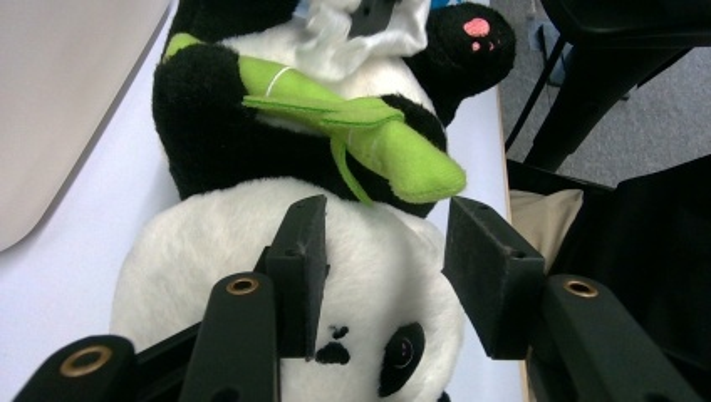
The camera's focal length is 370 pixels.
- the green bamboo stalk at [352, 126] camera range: 11.1 centimeters
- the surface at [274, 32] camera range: 14.5 centimeters
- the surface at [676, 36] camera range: 31.9 centimeters
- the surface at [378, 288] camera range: 10.8 centimeters
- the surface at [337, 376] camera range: 10.3 centimeters
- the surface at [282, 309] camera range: 7.2 centimeters
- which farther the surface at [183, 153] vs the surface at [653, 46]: The surface at [653, 46]
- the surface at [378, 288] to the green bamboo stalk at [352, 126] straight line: 5.0 centimeters
